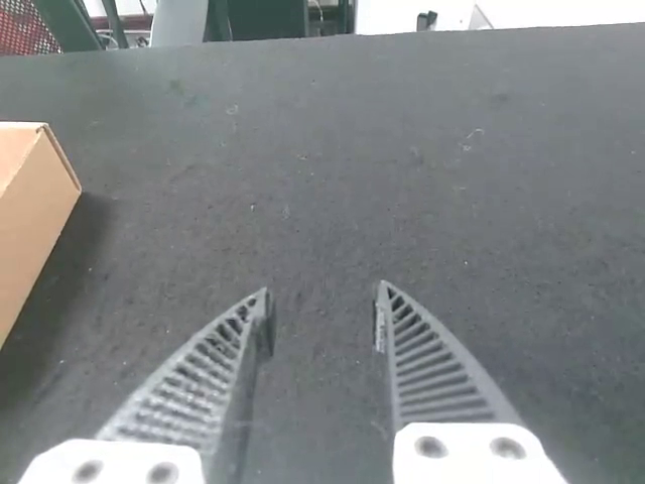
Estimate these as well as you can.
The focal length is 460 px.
- Is the spot at (29, 235) more distant from the camera than 0.13 m? Yes or no?
- yes
- What depth would a depth sensor at the camera report for the spot at (621, 108)?
- approximately 0.340 m
- Checking: how far is the spot at (424, 98) from the box at (30, 202)?
- approximately 0.277 m
- How far from the camera would you say the box at (30, 202) is?
- approximately 0.242 m
- Find out if the spot at (221, 54) is farther than 0.6 m from the camera
Yes or no?
- no
